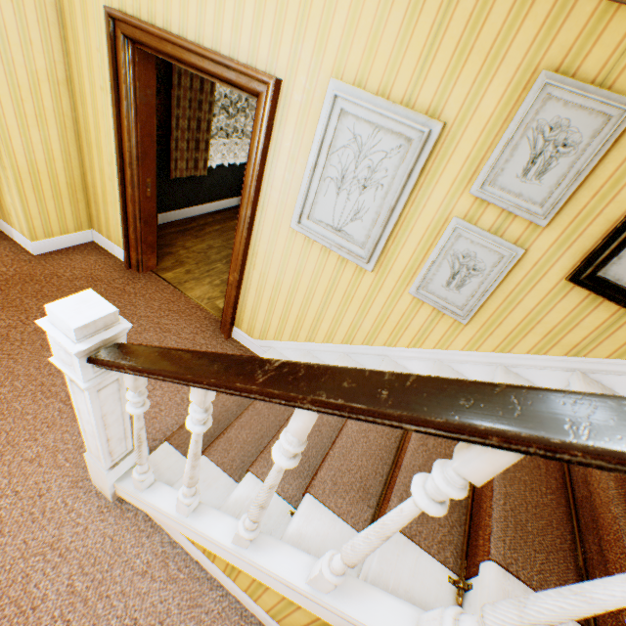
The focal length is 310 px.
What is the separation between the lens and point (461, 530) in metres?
1.45

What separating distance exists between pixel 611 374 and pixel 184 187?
539 centimetres

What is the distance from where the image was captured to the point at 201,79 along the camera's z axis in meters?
4.08

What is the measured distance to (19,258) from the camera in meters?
3.48

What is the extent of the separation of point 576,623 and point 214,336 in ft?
10.5

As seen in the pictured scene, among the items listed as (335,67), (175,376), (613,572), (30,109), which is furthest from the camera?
(30,109)

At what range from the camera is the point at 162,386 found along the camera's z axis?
2.83 meters

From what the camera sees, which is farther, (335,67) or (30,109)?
(30,109)

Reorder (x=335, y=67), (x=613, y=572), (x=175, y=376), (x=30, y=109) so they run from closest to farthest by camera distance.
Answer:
(x=175, y=376) < (x=613, y=572) < (x=335, y=67) < (x=30, y=109)

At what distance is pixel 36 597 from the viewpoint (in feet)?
5.56

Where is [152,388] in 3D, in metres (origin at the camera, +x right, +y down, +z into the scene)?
(-1.43, 0.68, 2.79)

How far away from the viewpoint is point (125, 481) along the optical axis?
1.95m

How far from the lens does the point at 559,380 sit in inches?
80.4

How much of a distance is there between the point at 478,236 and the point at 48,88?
3.99 metres

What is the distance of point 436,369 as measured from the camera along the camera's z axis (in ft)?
7.59

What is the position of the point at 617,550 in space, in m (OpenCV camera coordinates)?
(1.09, 0.85, 1.12)

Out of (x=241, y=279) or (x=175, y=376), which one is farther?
(x=241, y=279)

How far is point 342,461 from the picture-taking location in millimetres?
1784

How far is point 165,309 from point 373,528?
10.9 ft

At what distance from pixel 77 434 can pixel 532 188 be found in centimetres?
340

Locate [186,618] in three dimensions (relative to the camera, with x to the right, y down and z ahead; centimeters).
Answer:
(-73, 176, 180)

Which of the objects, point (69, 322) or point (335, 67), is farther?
point (335, 67)

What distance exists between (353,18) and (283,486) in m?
2.69
